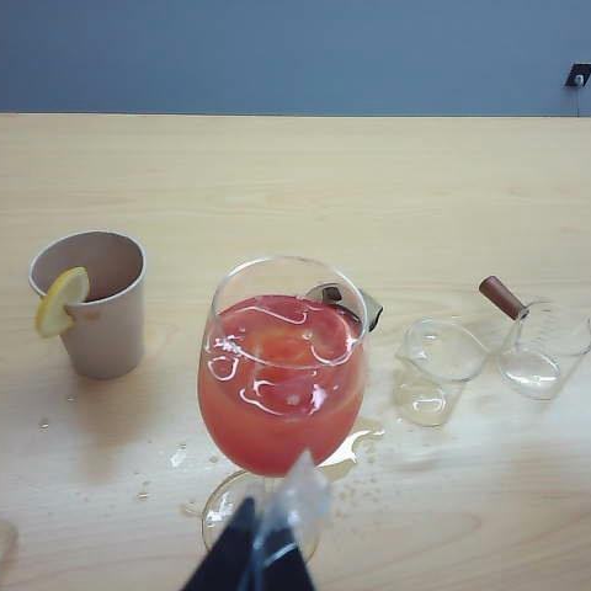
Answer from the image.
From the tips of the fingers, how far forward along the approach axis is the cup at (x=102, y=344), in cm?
26.5 cm

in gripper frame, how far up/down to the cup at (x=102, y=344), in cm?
14.2 cm down

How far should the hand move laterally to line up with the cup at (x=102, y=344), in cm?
14.3 cm left

